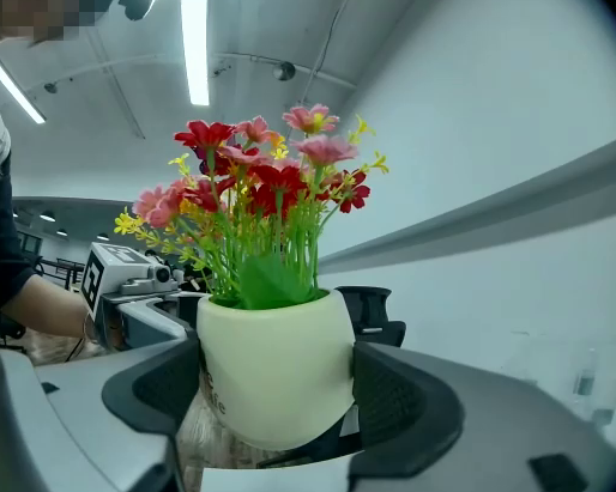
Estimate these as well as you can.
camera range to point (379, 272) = 52 inches.
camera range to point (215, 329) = 3 inches.
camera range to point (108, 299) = 4 inches.
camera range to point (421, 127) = 34 inches.
